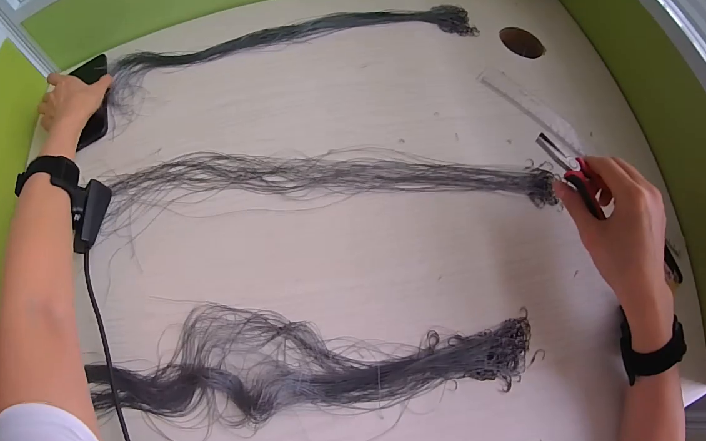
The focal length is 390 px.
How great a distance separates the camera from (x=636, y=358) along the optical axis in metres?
0.228

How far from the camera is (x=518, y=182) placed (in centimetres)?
34.7

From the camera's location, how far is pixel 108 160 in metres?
0.369

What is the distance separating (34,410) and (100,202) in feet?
0.742

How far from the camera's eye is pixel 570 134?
370 mm

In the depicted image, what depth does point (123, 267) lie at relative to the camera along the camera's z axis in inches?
12.75

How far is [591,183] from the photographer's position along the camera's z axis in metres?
0.275

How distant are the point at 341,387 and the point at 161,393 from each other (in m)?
0.159

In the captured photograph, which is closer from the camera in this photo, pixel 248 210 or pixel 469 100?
pixel 248 210

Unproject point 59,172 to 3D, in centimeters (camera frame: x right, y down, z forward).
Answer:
(-25.1, -5.1, 26.0)

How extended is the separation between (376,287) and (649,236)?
0.733 feet

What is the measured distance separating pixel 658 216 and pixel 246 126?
377 mm

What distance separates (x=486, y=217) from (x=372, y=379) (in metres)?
0.174

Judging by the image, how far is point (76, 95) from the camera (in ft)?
1.065

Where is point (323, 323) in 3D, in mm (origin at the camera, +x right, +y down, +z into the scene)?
(-23, 83, 303)

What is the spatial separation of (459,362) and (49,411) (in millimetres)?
290

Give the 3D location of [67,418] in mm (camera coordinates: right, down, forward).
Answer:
(-163, 109, 152)

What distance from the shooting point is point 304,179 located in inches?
13.82

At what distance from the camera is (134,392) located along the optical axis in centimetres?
27.9
